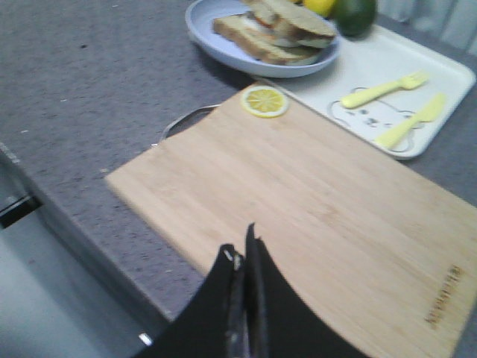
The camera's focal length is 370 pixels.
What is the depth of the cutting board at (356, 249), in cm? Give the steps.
Actual span ≈ 32.0 cm
Edge pixels: (167, 139), (468, 315)
Apparent span = √((468 − 167)² + (315 − 139)²) = 349 px
Depth = focal length × actual span ÷ apparent span = 370 × 32.0 ÷ 349 = 33.9 cm
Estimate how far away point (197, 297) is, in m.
0.081
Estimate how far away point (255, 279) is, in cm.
8.9
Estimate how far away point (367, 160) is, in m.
0.410
